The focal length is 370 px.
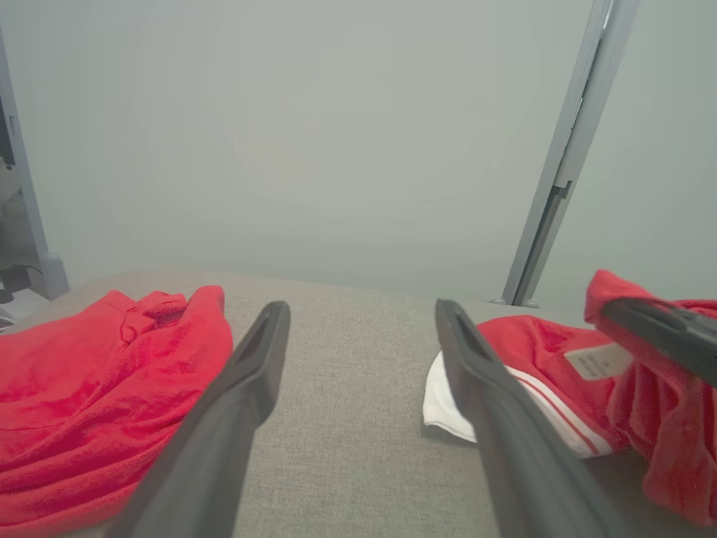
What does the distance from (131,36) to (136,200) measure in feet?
0.894

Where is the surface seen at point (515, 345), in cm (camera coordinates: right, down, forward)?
(14.8, 7.2, 33.6)

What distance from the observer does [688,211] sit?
68.6 cm

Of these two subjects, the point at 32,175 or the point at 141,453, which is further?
the point at 32,175

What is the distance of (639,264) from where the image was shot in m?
0.738

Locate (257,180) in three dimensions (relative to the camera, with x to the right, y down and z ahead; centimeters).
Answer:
(-18.5, -16.3, 68.7)

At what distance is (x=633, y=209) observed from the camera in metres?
0.696

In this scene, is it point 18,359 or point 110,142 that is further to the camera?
point 110,142

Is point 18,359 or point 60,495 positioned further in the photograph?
point 18,359

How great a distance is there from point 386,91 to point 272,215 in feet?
0.987

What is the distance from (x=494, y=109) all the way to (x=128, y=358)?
25.55 inches

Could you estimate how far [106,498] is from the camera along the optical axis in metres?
0.177

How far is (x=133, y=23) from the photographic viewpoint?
1.924 ft

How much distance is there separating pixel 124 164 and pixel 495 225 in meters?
0.704

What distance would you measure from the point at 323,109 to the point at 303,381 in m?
0.503

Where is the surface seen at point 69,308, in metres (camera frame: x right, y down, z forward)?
(-0.306, 0.041, 0.387)

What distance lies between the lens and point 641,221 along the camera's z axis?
27.66 inches

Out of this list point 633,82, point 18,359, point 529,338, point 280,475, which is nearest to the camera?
point 280,475

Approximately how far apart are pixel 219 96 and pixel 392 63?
295mm

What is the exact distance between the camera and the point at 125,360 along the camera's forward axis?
244 mm

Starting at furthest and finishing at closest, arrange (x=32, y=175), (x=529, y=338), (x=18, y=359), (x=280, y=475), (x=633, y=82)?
(x=32, y=175)
(x=633, y=82)
(x=529, y=338)
(x=18, y=359)
(x=280, y=475)

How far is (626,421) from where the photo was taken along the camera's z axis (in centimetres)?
22.4

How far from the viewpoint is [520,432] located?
2.51 inches
